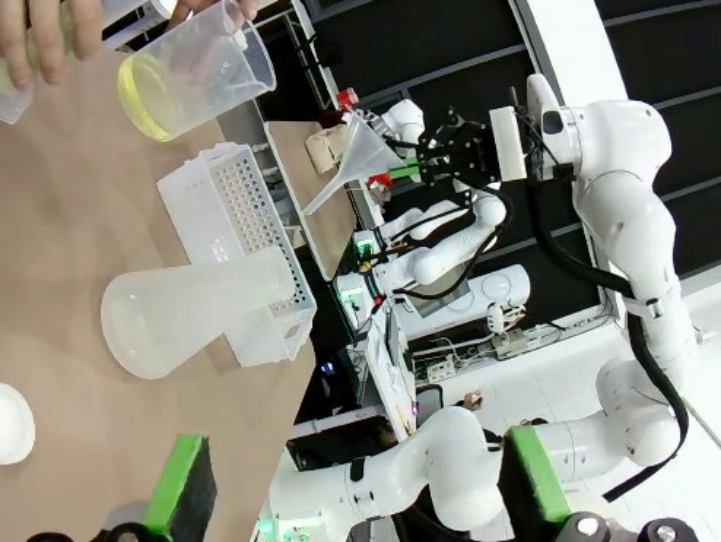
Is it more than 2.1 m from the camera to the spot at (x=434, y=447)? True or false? false
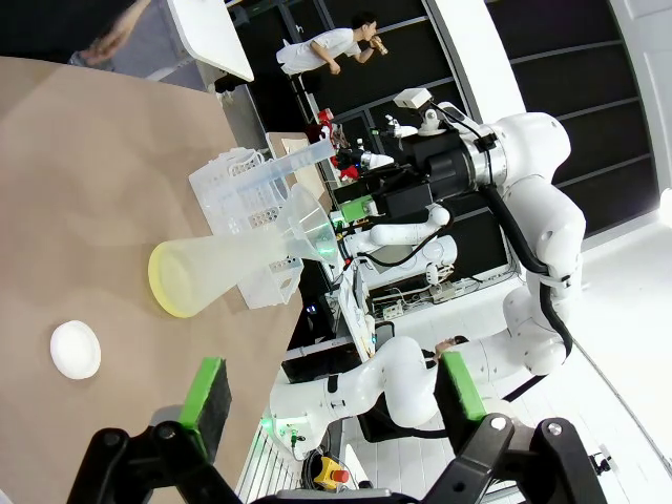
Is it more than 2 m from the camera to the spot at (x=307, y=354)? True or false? true
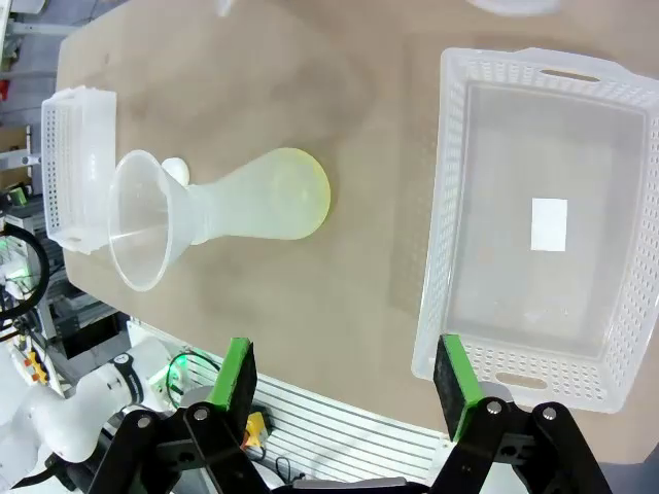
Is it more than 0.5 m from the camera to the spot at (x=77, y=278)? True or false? true
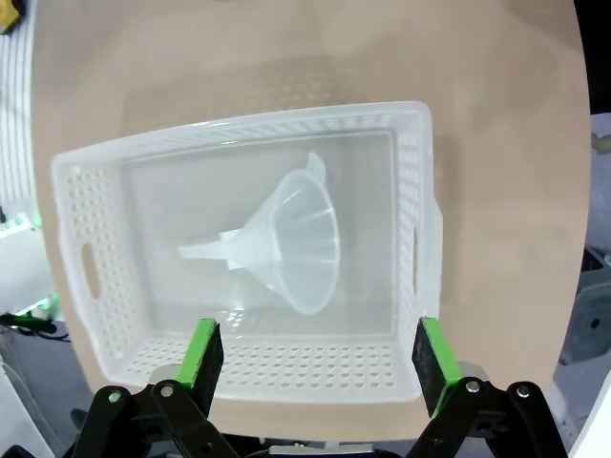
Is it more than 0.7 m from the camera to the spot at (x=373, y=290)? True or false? false
